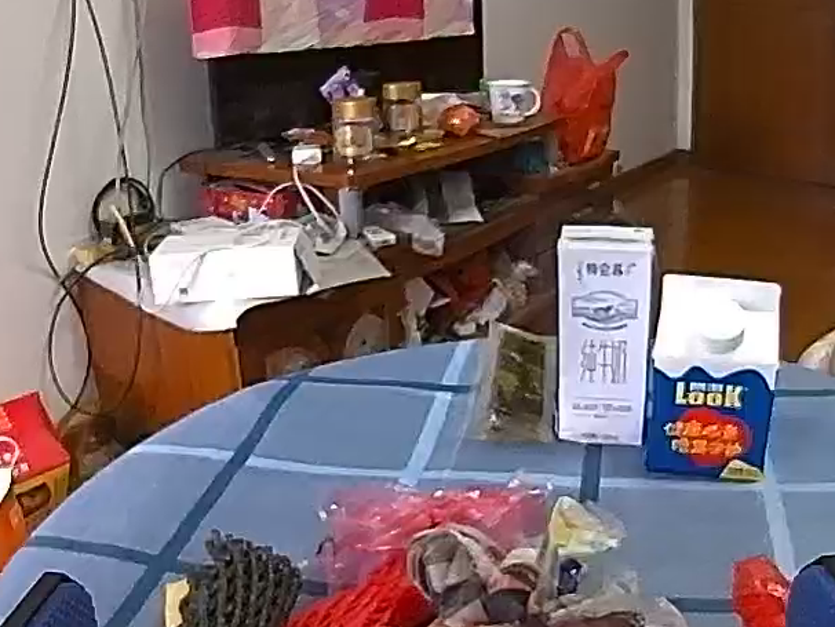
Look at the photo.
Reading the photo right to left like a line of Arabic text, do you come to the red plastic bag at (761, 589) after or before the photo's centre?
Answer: before
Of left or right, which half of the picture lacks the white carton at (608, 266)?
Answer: left
